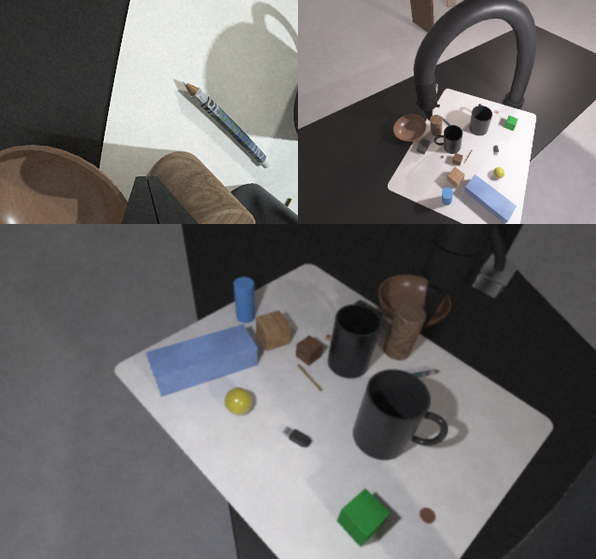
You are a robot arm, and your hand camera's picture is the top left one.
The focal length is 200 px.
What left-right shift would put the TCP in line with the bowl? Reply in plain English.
Roughly 8.2 cm left for the bowl.

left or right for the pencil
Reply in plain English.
Right.

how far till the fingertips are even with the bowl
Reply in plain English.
Roughly 3.6 cm.

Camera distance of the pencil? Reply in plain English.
Approximately 14.8 cm.

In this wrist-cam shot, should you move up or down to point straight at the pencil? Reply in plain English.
Should be up.

